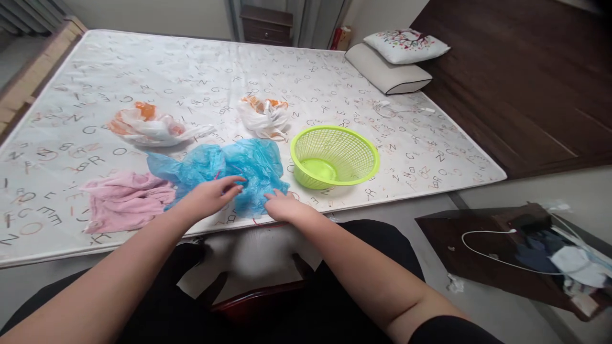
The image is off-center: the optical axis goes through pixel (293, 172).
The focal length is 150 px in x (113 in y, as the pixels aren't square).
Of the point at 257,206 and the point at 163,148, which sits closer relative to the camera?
the point at 257,206

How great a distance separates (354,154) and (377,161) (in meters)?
0.10

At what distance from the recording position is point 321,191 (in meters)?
0.58

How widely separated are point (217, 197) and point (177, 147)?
0.47 metres

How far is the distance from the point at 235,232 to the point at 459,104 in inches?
65.38

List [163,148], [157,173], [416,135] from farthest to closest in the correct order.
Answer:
1. [416,135]
2. [163,148]
3. [157,173]

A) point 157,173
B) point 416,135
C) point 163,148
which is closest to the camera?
point 157,173

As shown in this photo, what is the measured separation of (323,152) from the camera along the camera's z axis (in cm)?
57.6

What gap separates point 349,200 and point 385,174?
0.844 ft

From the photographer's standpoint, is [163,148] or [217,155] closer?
[217,155]

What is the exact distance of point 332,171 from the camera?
0.63m

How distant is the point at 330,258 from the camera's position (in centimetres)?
26.2

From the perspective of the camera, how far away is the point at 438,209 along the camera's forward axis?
3.858 feet

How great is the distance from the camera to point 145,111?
0.47m

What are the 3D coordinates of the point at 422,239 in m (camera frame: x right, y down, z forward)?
(0.828, 0.571, 0.951)

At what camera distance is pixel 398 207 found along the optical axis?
1058 millimetres

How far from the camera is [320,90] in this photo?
0.89m

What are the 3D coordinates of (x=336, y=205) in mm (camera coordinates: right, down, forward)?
(162, 165, 556)

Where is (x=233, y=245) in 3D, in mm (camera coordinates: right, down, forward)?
(-319, 509, 778)

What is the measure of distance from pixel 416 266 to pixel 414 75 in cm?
131.7

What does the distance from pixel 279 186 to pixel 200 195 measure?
10.68 inches

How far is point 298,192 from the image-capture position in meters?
0.56

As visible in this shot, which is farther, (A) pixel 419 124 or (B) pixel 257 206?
(A) pixel 419 124
